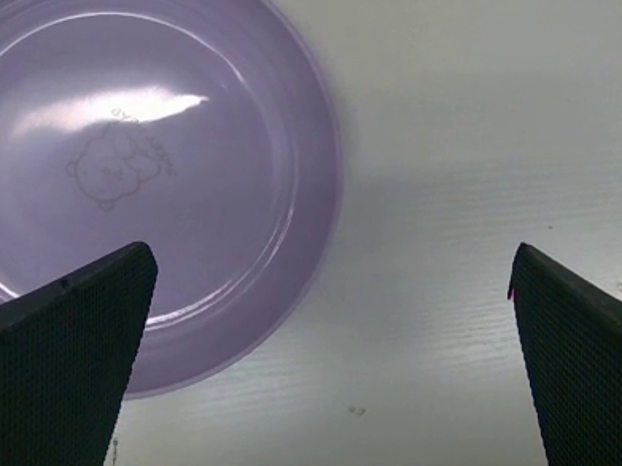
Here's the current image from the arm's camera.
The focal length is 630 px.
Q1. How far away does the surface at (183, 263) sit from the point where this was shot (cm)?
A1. About 29.9 cm.

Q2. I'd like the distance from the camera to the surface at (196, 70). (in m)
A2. About 0.285 m.

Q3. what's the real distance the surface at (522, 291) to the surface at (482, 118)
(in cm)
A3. About 19.1 cm.

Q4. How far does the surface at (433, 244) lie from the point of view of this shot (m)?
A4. About 0.315 m.

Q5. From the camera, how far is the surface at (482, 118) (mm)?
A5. About 307 mm.

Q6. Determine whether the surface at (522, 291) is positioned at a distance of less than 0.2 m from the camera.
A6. Yep.

